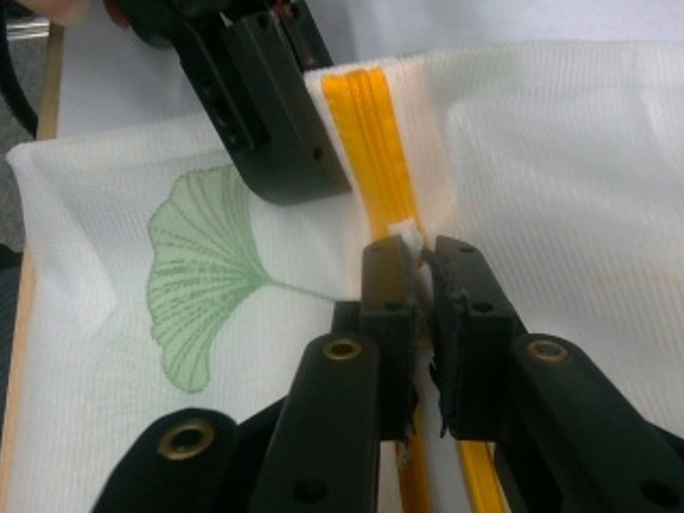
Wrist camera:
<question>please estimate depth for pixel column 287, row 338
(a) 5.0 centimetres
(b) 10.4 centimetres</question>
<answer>(b)</answer>
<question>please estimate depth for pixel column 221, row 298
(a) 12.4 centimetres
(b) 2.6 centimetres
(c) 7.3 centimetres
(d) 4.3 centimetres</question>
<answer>(a)</answer>
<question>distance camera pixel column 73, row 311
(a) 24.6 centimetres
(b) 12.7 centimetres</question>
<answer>(b)</answer>
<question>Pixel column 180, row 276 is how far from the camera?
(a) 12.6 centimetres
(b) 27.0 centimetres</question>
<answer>(a)</answer>
